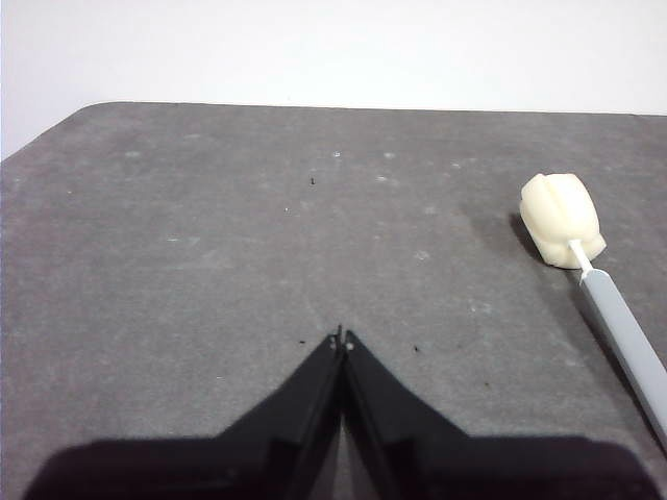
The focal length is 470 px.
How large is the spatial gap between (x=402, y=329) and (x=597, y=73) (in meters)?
0.611

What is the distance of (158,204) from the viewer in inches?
17.75

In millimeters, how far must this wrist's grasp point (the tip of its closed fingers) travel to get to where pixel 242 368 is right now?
165

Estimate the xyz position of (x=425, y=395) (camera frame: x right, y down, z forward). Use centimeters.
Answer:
(4.8, 8.2, 26.8)

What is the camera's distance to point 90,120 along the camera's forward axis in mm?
647

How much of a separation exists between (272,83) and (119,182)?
12.30 inches

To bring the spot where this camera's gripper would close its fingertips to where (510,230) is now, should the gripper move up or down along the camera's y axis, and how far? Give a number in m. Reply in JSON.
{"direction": "up", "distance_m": 0.045}

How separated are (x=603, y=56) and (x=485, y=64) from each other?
0.174m

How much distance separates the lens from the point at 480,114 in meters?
0.725

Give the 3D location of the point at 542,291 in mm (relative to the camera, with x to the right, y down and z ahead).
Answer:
(151, 30, 356)

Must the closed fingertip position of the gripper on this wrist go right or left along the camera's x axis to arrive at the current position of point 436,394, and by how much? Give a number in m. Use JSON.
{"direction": "right", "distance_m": 0.054}

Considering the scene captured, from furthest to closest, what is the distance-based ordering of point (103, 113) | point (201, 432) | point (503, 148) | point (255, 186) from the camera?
point (103, 113), point (503, 148), point (255, 186), point (201, 432)

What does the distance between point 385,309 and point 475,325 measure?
62mm

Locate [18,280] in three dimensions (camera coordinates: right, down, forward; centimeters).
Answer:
(-23.4, 2.2, 34.4)

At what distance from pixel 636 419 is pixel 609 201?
0.969 feet

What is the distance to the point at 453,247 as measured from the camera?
404mm

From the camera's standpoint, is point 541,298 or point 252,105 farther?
point 252,105

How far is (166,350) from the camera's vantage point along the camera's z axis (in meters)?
0.291

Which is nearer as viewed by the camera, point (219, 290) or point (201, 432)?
point (201, 432)

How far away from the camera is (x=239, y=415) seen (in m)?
0.252

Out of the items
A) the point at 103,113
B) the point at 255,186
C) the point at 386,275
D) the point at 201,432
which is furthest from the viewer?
the point at 103,113

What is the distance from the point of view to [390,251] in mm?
395

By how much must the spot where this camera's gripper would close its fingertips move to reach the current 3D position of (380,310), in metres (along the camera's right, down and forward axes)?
(0.028, 0.015, 0.197)

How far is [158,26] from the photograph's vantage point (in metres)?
0.664

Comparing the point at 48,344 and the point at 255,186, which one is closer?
the point at 48,344

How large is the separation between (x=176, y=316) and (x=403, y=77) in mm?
533

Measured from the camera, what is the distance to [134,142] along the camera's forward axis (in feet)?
1.913
